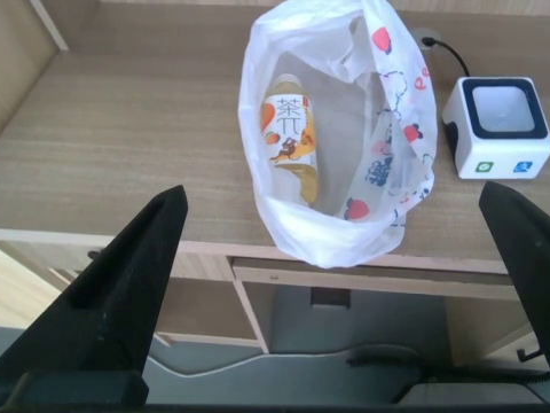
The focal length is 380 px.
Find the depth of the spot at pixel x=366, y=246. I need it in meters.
0.349 meters.
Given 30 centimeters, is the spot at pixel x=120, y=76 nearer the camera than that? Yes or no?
No.
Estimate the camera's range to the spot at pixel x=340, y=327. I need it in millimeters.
1056 millimeters.
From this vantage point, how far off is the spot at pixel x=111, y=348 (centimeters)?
8.3 centimeters.
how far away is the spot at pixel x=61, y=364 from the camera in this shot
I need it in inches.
2.8 inches.
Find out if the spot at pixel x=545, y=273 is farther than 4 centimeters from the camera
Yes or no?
Yes.
